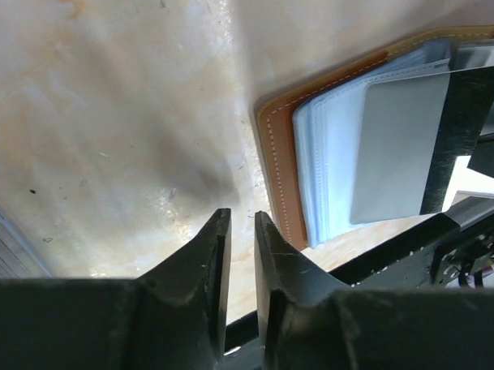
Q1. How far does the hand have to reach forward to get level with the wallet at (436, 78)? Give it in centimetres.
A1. 3.4 cm

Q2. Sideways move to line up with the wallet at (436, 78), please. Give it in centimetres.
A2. right 7.6 cm

